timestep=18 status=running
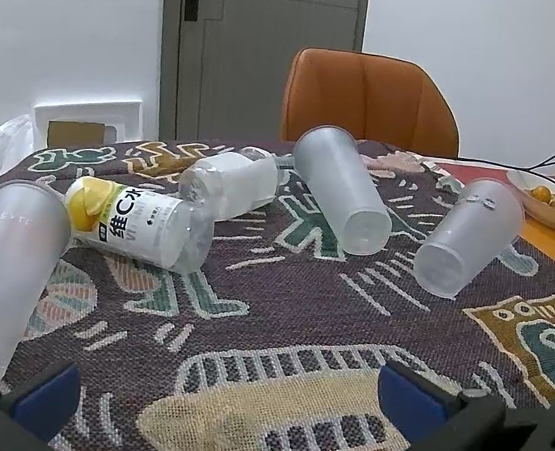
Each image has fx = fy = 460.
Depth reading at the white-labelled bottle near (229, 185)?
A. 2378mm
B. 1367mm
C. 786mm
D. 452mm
D. 452mm
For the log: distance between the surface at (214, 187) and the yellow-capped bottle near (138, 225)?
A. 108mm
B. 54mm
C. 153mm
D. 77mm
A. 108mm
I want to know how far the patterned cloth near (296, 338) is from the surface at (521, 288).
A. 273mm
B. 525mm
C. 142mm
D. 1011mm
A. 273mm
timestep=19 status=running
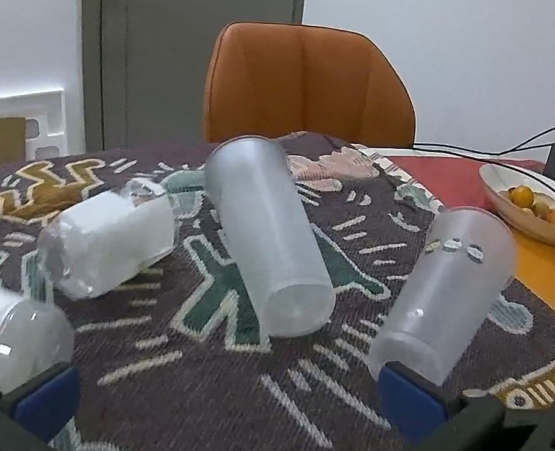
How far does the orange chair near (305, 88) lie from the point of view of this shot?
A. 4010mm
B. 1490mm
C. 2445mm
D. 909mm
D. 909mm
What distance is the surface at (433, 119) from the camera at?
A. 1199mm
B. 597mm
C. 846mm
A. 1199mm
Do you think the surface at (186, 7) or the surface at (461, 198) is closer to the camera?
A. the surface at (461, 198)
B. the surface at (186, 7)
A. the surface at (461, 198)
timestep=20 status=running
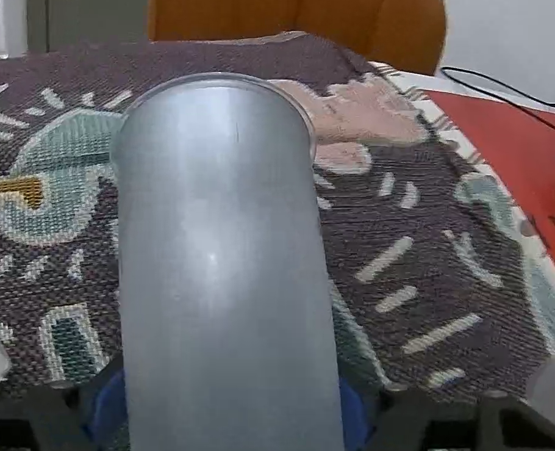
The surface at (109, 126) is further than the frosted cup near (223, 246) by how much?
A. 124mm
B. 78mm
A. 124mm
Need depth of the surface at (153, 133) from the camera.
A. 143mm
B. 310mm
A. 143mm
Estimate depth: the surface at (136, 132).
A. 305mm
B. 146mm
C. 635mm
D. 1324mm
B. 146mm
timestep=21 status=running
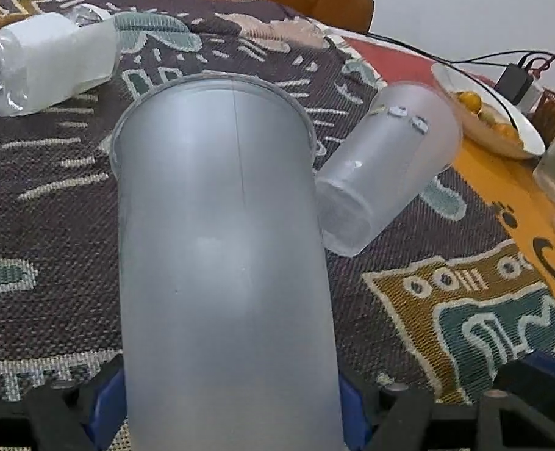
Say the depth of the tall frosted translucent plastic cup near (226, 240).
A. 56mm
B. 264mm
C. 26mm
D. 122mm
D. 122mm
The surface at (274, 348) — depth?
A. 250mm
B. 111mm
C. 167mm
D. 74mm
B. 111mm
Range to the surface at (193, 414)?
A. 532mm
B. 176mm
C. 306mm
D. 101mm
D. 101mm
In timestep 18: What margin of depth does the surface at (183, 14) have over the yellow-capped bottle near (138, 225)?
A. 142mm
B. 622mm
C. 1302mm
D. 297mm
C. 1302mm
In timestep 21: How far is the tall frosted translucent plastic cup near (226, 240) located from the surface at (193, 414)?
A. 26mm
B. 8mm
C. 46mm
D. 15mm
C. 46mm
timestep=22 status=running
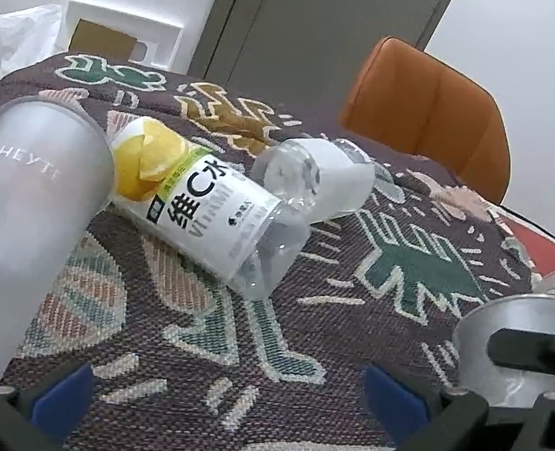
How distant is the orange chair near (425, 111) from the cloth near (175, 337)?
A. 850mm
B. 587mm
A. 850mm
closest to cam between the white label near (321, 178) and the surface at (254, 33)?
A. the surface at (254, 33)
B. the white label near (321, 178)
B. the white label near (321, 178)
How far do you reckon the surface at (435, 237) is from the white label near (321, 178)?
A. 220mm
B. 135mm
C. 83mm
A. 220mm
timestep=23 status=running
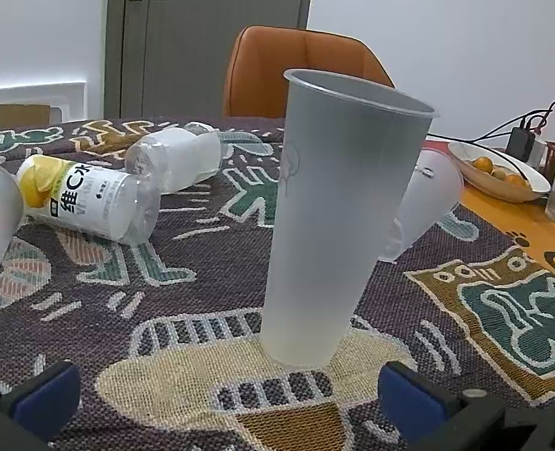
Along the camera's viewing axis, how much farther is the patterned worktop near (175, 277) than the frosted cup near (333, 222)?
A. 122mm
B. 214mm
A. 122mm
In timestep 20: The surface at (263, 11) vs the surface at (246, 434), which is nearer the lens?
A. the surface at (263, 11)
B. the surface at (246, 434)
B. the surface at (246, 434)
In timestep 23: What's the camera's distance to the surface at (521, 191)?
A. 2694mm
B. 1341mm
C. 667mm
C. 667mm
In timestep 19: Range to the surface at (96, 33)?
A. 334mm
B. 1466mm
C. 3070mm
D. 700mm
B. 1466mm
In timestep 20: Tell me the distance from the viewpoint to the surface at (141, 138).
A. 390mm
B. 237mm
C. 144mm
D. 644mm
C. 144mm
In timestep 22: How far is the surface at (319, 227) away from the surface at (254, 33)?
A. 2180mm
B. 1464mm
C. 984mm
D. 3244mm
B. 1464mm
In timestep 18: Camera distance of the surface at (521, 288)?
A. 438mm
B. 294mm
A. 438mm
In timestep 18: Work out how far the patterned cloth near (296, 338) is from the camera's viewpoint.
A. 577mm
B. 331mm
B. 331mm
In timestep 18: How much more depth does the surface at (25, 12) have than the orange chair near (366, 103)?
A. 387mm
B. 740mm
A. 387mm
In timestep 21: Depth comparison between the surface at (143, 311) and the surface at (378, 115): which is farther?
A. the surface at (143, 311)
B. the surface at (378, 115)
B. the surface at (378, 115)
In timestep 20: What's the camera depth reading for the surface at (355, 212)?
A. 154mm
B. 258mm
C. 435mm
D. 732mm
B. 258mm
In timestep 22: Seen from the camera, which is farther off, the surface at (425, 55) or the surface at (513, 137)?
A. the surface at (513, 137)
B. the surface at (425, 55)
A. the surface at (513, 137)
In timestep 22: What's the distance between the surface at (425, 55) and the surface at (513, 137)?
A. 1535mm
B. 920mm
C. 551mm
C. 551mm
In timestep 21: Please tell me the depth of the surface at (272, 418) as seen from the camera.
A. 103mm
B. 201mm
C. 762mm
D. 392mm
A. 103mm
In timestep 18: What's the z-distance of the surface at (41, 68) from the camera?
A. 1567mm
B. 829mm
A. 1567mm
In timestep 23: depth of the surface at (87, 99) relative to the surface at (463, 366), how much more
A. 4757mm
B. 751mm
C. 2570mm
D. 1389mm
D. 1389mm
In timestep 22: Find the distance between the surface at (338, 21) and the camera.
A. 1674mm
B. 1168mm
A. 1674mm
